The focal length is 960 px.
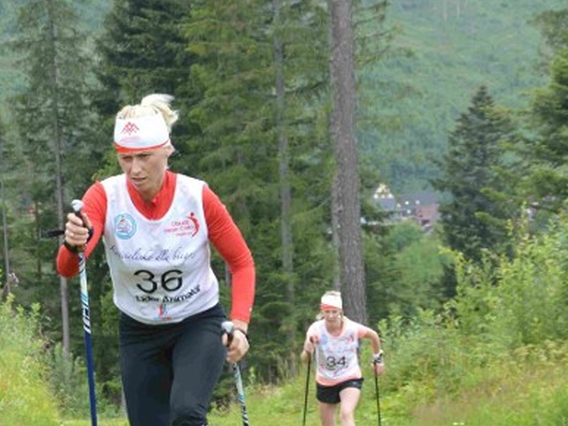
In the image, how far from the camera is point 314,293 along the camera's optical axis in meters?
33.3

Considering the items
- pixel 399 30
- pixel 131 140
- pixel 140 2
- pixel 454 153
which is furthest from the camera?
pixel 454 153

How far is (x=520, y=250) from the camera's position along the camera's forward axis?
18.0 metres

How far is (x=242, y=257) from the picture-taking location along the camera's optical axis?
19.1ft

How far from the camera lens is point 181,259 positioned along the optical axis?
5.49 metres

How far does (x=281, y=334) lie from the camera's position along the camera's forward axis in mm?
32237

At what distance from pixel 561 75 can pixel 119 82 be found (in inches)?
662

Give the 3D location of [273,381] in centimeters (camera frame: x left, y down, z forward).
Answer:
(28, 461, 2621)

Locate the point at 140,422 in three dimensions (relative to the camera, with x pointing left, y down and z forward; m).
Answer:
(0.84, 1.22, 5.52)

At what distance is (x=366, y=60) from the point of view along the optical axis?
30596 millimetres

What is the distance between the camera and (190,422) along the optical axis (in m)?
5.34

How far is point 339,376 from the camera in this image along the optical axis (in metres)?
11.0

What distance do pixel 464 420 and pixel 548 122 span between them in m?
23.0

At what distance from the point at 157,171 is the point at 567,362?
946cm

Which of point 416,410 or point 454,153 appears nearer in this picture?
point 416,410

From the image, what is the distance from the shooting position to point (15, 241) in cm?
4937

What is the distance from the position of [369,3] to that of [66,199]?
1627 centimetres

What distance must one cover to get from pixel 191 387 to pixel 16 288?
133 feet

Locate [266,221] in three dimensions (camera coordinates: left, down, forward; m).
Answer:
(0.59, 0.28, 32.21)

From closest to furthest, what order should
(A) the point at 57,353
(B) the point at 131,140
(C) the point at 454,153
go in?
(B) the point at 131,140
(A) the point at 57,353
(C) the point at 454,153

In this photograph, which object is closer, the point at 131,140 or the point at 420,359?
the point at 131,140

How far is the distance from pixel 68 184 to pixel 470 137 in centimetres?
2957

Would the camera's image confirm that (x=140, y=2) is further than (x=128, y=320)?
Yes
